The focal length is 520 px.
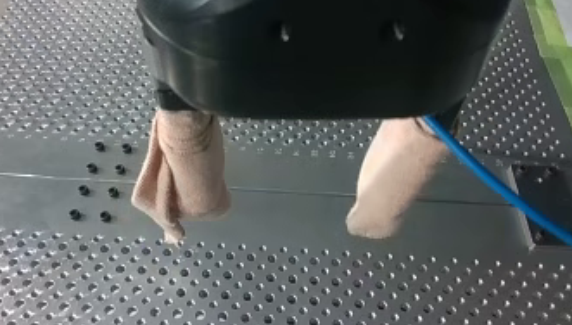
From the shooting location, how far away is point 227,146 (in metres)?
0.582

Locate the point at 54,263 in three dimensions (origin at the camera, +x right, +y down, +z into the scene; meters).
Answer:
(-0.216, 0.094, 0.481)

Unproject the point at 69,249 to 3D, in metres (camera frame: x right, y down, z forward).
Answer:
(-0.205, 0.083, 0.491)

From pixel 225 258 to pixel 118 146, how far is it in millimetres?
187

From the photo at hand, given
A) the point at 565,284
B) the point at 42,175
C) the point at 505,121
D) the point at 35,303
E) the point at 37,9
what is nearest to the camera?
the point at 35,303

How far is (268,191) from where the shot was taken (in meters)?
0.545

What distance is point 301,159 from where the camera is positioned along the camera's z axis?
1.880 feet

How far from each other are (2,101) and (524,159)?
0.599m

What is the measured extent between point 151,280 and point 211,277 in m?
0.055

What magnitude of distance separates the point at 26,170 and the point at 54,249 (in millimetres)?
110

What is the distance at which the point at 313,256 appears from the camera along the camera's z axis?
49.7cm

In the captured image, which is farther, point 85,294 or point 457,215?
point 457,215

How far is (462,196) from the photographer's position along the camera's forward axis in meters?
0.551

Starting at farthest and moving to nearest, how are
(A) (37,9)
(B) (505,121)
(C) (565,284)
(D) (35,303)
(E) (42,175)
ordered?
(A) (37,9)
(B) (505,121)
(E) (42,175)
(C) (565,284)
(D) (35,303)

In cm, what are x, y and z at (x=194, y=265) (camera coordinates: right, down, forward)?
(-8.5, 9.6, 48.5)

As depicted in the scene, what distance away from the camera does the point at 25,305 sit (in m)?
0.454

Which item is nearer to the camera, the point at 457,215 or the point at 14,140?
the point at 457,215

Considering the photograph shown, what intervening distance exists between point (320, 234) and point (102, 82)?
334 millimetres

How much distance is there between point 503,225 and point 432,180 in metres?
0.081

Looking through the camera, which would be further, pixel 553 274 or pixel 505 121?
pixel 505 121

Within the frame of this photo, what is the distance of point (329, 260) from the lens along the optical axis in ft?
1.625

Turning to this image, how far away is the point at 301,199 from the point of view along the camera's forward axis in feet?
1.769

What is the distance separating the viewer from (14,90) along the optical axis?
0.624 m
